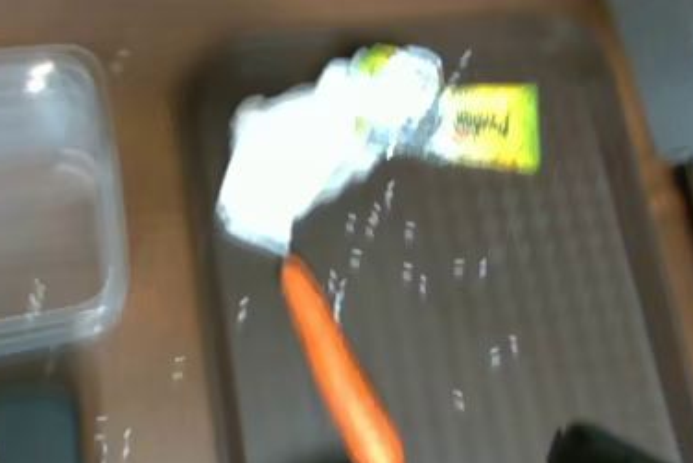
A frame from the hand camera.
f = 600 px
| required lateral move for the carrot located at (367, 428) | right |
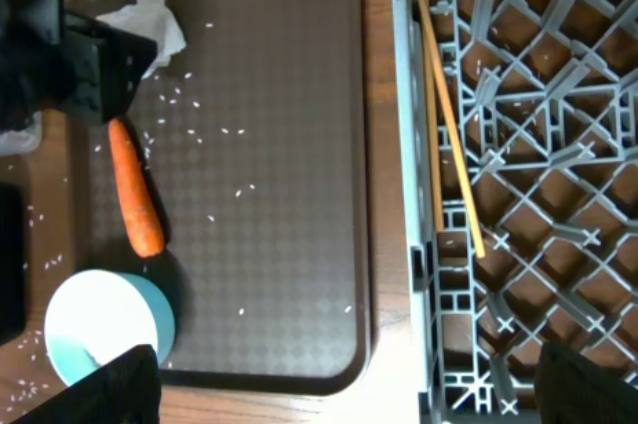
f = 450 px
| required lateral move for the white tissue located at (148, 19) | left |
